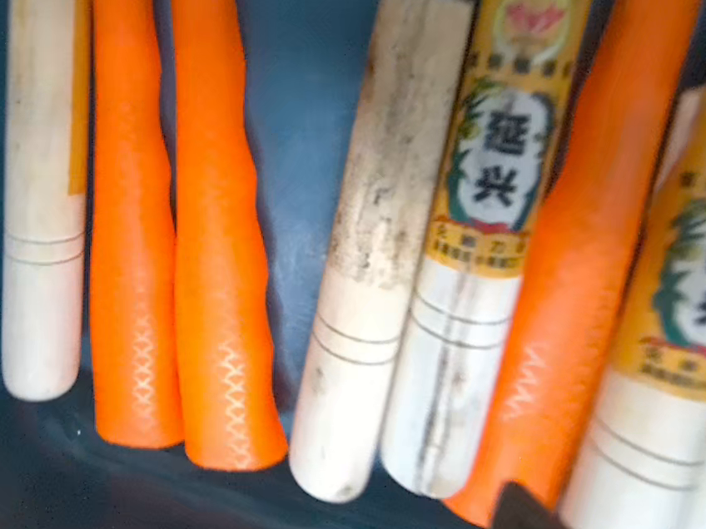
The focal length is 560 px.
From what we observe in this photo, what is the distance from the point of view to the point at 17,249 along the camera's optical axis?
149mm

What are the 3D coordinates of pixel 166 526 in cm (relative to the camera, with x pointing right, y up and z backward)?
(-6.3, -8.0, -18.8)

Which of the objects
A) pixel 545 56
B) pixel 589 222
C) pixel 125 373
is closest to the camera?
pixel 545 56

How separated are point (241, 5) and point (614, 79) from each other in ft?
0.298

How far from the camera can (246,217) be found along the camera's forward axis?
6.11 inches

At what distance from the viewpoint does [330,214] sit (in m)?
0.165

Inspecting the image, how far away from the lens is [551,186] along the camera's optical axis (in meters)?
0.151

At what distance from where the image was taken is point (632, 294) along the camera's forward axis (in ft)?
0.498

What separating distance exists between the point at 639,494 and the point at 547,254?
0.196 ft

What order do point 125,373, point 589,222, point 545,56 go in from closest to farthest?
point 545,56, point 589,222, point 125,373

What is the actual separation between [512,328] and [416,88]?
6.4 centimetres

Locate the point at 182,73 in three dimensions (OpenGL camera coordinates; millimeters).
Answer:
(-45, 47, -139)

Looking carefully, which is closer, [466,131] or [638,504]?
[466,131]

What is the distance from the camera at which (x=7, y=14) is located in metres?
0.137

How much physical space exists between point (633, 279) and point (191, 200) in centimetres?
11.1

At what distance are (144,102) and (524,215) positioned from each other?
0.100 metres

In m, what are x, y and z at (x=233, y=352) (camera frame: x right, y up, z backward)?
(-0.036, -0.023, -0.164)

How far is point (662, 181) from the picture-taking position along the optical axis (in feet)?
0.471

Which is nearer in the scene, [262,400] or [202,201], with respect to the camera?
[202,201]

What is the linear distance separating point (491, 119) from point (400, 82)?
2.1 centimetres

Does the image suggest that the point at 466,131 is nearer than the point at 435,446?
Yes

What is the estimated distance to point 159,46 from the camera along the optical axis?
14.5 cm

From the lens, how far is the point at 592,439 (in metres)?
0.162
